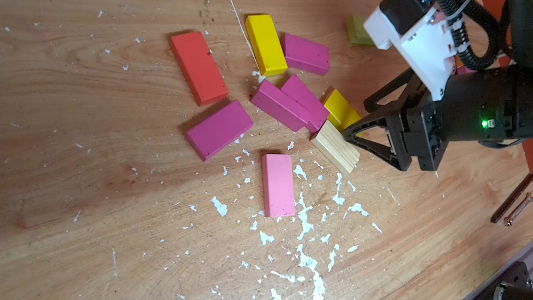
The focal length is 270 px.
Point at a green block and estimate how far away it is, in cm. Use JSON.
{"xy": [355, 35], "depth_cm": 35.7}
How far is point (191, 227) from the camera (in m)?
0.243
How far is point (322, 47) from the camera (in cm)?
32.1
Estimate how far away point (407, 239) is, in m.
0.363
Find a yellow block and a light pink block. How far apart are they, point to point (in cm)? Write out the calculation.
Yellow block: pixel (261, 30), depth: about 28.6 cm
Light pink block: pixel (277, 163), depth: about 27.6 cm
Difference across the image: about 13.5 cm
Depth difference = 28.6 - 27.6 = 1.0 cm
Straight-line distance = sqrt(difference across the image^2 + depth difference^2) = sqrt(13.5^2 + 1.0^2) = 13.5 cm
